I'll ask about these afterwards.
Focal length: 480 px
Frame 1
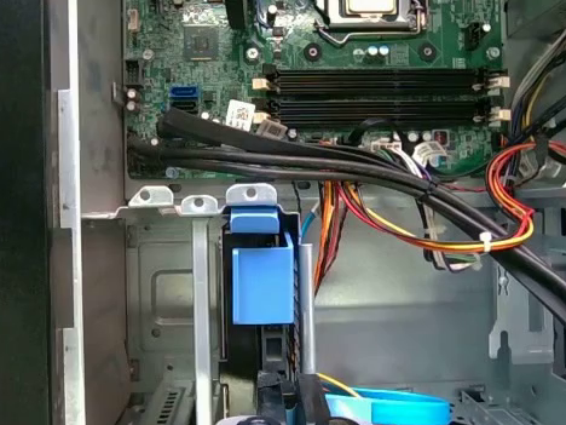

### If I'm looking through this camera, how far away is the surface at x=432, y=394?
The distance between the lens and the surface at x=432, y=394 is 32.7 centimeters.

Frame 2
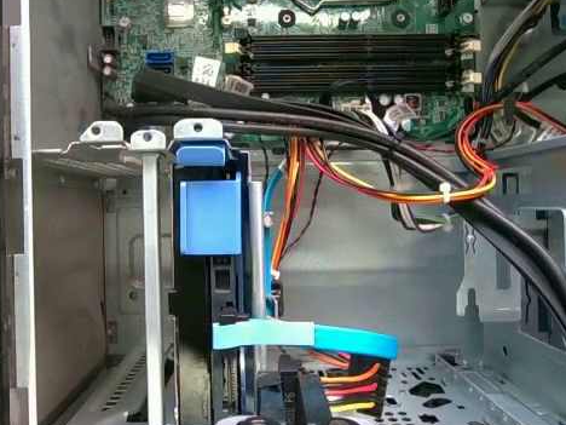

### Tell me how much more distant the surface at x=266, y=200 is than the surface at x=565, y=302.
Along the viewing axis, the surface at x=266, y=200 lies beyond the surface at x=565, y=302 by 4.7 centimeters.

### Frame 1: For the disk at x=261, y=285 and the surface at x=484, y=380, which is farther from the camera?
Looking at the disk at x=261, y=285 and the surface at x=484, y=380, the one further back is the surface at x=484, y=380.

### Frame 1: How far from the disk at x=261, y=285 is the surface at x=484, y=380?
Taking depth into account, the surface at x=484, y=380 and the disk at x=261, y=285 are 24.0 centimeters apart.

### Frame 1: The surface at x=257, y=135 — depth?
The image puts the surface at x=257, y=135 at a depth of 23.4 centimeters.

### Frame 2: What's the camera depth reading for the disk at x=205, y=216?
The disk at x=205, y=216 appears at a camera distance of 16.7 centimeters.

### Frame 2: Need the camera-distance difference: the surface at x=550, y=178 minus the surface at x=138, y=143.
From the camera, the surface at x=550, y=178 is more distant than the surface at x=138, y=143 by 8.1 centimeters.

